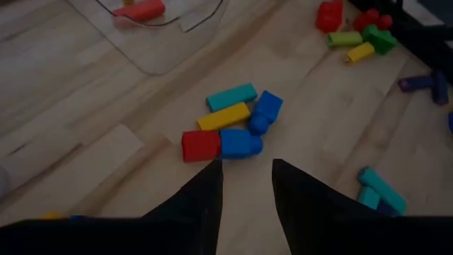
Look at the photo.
Prompt: The gripper's maximum opening is 7.7 cm. Is the red block at pixel [200, 142] too wide to go between the fingers?
Response: no

Prompt: To reach the chunky green block at pixel [224, 99], which vertical direction in the picture must the red block at pixel [200, 142] travel?
Response: up

Prompt: Using the wrist camera's axes, express the position of the chunky green block at pixel [224, 99] relative to the yellow block at pixel [228, 116] as left/right, up/down and forward/back distances.
Response: left: 0.7 cm; up: 2.5 cm; forward: 1.0 cm

